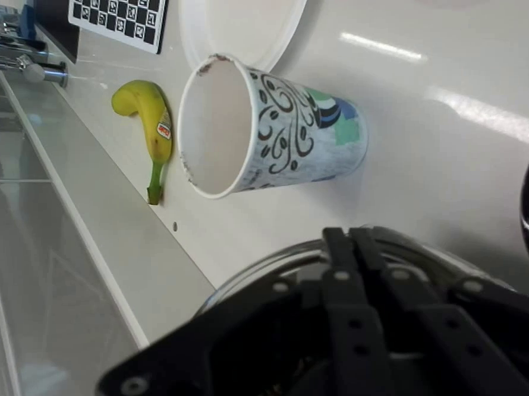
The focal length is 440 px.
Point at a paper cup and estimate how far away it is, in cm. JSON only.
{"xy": [297, 127], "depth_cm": 25.3}
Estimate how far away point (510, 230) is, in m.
0.243
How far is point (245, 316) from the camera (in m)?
0.107
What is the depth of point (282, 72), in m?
0.384
